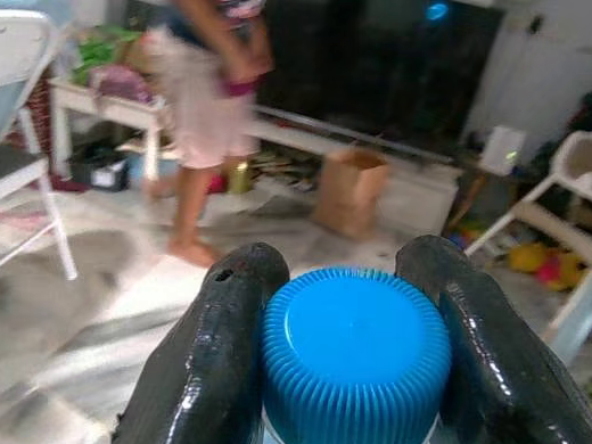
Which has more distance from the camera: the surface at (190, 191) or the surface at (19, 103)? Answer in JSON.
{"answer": "surface at (190, 191)"}
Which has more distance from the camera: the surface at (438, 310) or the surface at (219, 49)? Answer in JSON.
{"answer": "surface at (219, 49)"}
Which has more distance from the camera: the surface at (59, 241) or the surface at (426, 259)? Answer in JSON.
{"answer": "surface at (59, 241)"}
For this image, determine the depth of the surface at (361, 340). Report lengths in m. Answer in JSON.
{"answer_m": 0.068}
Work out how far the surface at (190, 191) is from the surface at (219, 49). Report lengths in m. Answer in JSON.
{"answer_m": 0.495}
